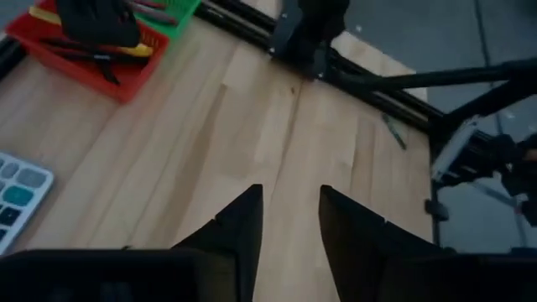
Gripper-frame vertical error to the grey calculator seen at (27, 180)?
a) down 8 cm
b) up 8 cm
a

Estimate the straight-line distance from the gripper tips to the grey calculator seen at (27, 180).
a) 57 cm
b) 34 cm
b

